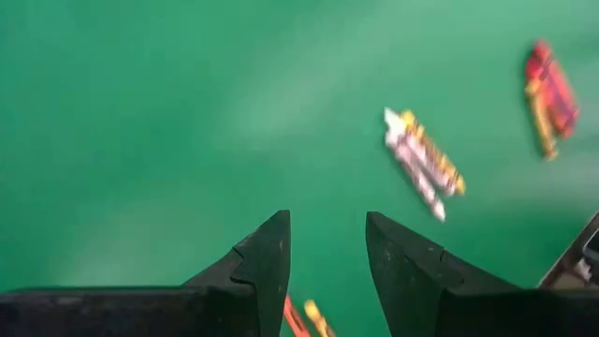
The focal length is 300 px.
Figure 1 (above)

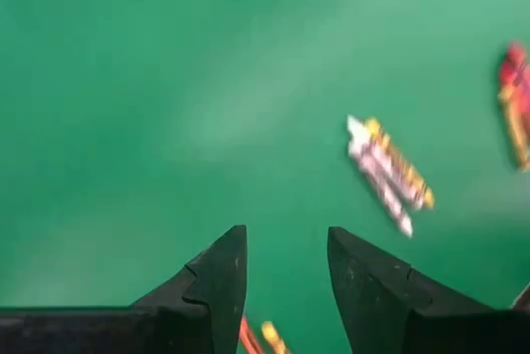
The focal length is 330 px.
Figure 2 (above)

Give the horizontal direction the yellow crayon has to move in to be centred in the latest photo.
Left
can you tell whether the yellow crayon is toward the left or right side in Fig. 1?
Right
